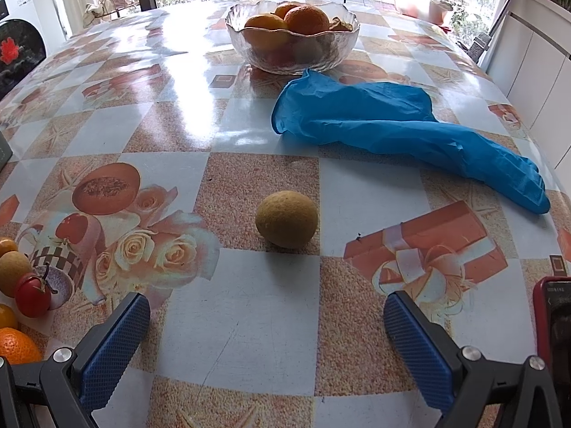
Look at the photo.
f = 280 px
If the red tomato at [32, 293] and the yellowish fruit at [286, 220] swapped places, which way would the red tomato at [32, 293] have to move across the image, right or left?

right

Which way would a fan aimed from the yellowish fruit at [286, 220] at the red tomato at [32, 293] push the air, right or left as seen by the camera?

left

